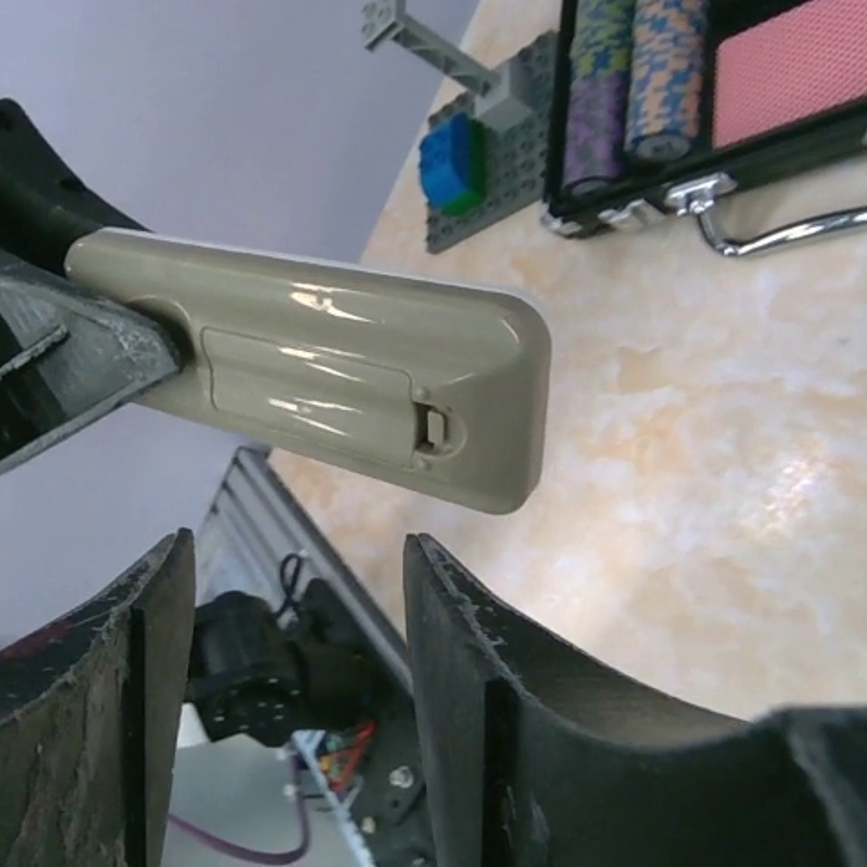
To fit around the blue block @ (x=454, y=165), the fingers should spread 4 centimetres.
